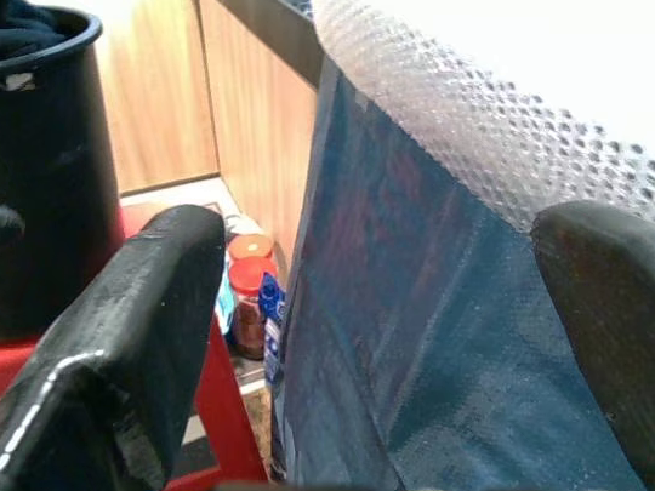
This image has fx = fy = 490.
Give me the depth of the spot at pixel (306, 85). 71.7 cm.
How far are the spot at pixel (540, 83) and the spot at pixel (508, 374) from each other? 13.1 cm.
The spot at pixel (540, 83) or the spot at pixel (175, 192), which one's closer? The spot at pixel (540, 83).
